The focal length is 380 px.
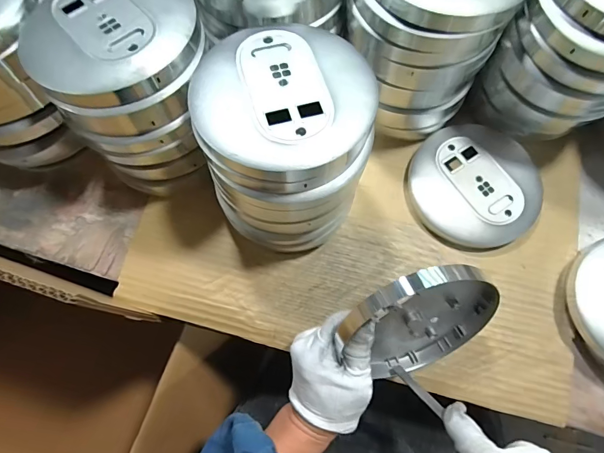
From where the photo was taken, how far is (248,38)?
0.284 m

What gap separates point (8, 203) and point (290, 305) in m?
0.330

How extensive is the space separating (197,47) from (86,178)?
8.34 inches

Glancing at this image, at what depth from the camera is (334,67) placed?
0.899 feet

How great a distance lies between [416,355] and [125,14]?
381 mm

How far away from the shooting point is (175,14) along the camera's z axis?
287 mm

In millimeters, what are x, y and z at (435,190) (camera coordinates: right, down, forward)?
(138, -37, 389)

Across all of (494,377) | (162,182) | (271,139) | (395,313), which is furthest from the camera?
(162,182)

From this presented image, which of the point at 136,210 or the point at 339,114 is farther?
the point at 136,210

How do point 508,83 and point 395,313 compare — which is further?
point 508,83

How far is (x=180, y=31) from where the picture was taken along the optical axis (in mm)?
281

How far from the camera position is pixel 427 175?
393 mm

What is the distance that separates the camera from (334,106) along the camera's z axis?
0.260 meters

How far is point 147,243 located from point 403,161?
28.7 cm

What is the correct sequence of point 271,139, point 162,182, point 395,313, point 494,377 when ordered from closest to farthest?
point 271,139 < point 395,313 < point 494,377 < point 162,182

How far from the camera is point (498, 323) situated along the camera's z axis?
0.369 meters

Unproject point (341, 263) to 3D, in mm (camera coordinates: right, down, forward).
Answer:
(41, 38, 387)

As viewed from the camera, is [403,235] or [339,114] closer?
[339,114]

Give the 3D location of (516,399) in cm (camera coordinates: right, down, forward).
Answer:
(20.0, 16.1, 35.0)

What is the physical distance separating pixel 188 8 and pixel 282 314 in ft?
0.922

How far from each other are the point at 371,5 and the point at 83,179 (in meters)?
0.342

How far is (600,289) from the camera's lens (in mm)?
344

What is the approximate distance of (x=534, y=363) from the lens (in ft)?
1.176
